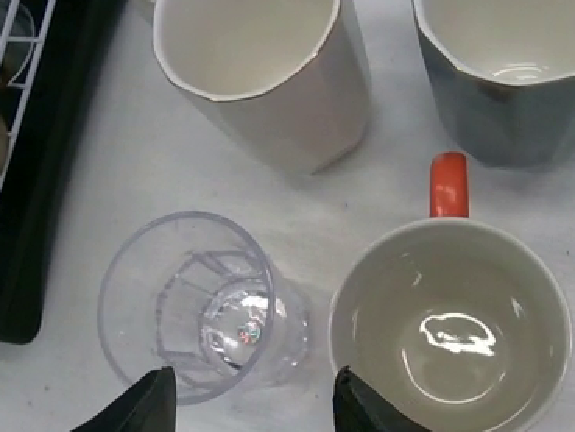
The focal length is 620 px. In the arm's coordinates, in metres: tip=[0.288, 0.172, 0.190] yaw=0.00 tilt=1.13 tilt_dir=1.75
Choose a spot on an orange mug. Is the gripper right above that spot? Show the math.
Orange mug: at (455, 326)
Going straight down, the gripper lands at: (377, 404)
Gap right in the picture ≈ 0.040 m
Gap up in the picture ≈ 0.036 m
Picture right, in the arm's axes = (cos(yaw), sin(yaw)) = (cos(0.00), sin(0.00)) = (1.000, 0.000)
Picture up, in the arm's axes = (-sin(yaw), cos(yaw)) = (0.000, 1.000)
Move = gap right * picture right + gap up * picture up = 0.040 * (1.000, 0.000) + 0.036 * (0.000, 1.000) = (0.040, 0.036) m
New position = tip + move = (0.288, 0.172) + (0.040, 0.036) = (0.328, 0.208) m
Distance to move = sqrt(0.040^2 + 0.036^2) = 0.054 m
Lined up (within 0.02 m)? 0.054 >= 0.02, so no
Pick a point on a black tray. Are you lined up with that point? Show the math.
Black tray: at (44, 226)
Going straight down, the gripper lands at: (377, 404)
Gap right in the picture ≈ -0.190 m
Gap up in the picture ≈ 0.107 m
Picture right, in the arm's axes = (cos(yaw), sin(yaw)) = (cos(0.00), sin(0.00)) = (1.000, 0.000)
Picture up, in the arm's axes = (-sin(yaw), cos(yaw)) = (0.000, 1.000)
Move = gap right * picture right + gap up * picture up = -0.190 * (1.000, 0.000) + 0.107 * (0.000, 1.000) = (-0.190, 0.107) m
New position = tip + move = (0.288, 0.172) + (-0.190, 0.107) = (0.098, 0.279) m
Distance to move = sqrt((-0.190)^2 + 0.107^2) = 0.218 m
Lined up (within 0.02 m)? 0.218 >= 0.02, so no
